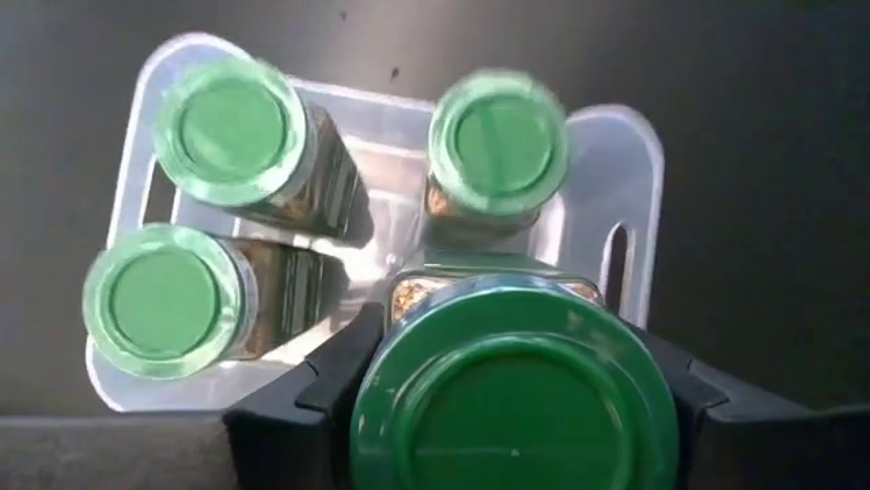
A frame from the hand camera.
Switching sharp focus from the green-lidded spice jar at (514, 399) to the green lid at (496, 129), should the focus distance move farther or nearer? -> farther
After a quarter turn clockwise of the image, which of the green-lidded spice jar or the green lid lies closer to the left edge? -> the green-lidded spice jar
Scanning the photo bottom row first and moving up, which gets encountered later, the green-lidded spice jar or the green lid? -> the green lid
